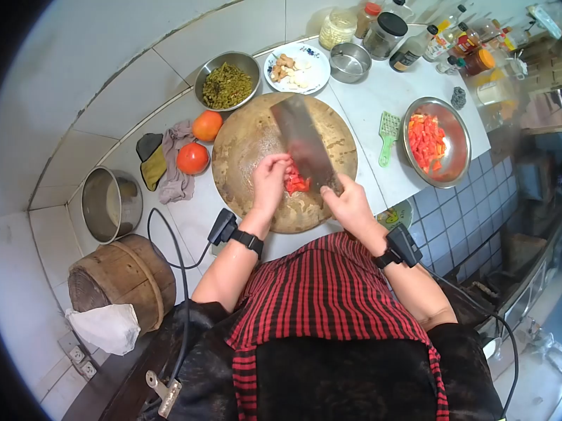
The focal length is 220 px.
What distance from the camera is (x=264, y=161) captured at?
424 millimetres

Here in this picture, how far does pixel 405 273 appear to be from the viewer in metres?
0.307

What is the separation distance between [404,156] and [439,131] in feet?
0.602

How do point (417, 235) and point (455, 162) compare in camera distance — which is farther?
point (417, 235)

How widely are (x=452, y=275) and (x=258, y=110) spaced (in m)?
1.959

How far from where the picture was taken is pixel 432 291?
0.935ft

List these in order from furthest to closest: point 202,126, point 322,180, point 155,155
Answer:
point 155,155, point 202,126, point 322,180

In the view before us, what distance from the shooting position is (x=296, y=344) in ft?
0.576

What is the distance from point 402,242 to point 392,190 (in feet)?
1.090

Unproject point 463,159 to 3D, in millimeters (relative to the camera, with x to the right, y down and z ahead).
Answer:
(614, -180, 525)

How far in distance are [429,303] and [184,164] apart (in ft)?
2.095

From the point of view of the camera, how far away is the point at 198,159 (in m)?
0.537

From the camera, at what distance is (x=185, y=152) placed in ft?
1.722

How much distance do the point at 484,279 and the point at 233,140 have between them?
2546mm

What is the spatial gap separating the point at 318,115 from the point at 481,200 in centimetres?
188.8

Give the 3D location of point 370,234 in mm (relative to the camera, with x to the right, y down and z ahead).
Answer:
(150, 41, 341)

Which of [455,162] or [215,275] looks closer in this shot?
[215,275]

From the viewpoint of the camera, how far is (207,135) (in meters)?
0.516

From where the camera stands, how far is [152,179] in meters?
0.577

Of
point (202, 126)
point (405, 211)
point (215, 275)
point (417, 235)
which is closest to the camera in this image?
point (215, 275)

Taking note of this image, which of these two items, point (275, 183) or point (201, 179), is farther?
point (201, 179)

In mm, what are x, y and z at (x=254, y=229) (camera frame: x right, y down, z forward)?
(-48, 33, 383)

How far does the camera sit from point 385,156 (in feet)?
1.853
